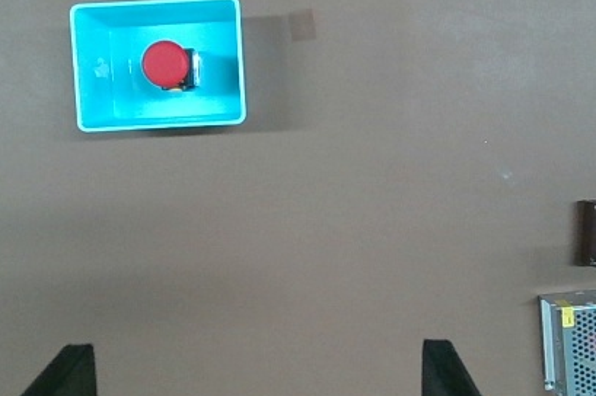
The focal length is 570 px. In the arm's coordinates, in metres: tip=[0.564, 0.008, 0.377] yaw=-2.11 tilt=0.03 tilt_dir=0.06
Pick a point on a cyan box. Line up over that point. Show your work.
Cyan box: at (159, 6)
Going straight down, the gripper lands at: (295, 183)
Error right in the picture ~ -0.111 m
Error up in the picture ~ 0.162 m
Picture right, in the arm's axes = (cos(yaw), sin(yaw)) = (cos(-2.11), sin(-2.11)) = (-0.513, -0.858)
Picture up, in the arm's axes = (-sin(yaw), cos(yaw)) = (0.858, -0.513)
Move = error right * picture right + error up * picture up = -0.111 * (-0.513, -0.858) + 0.162 * (0.858, -0.513) = (0.196, 0.012) m
Target = tip + move = (0.564, 0.008) + (0.196, 0.012) = (0.760, 0.020) m
Length of the move = sqrt(0.196**2 + 0.012**2) = 0.196 m
Already lined up (within 0.02 m)? 0.196 >= 0.02, so no
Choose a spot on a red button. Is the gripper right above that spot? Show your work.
Red button: at (165, 63)
Going straight down, the gripper lands at: (295, 183)
Error right in the picture ~ -0.102 m
Error up in the picture ~ 0.112 m
Picture right, in the arm's axes = (cos(yaw), sin(yaw)) = (cos(-2.11), sin(-2.11)) = (-0.513, -0.858)
Picture up, in the arm's axes = (-sin(yaw), cos(yaw)) = (0.858, -0.513)
Move = error right * picture right + error up * picture up = -0.102 * (-0.513, -0.858) + 0.112 * (0.858, -0.513) = (0.148, 0.030) m
Target = tip + move = (0.564, 0.008) + (0.148, 0.030) = (0.712, 0.038) m
Length of the move = sqrt(0.148**2 + 0.030**2) = 0.151 m
Lined up (within 0.02 m)? 0.151 >= 0.02, so no
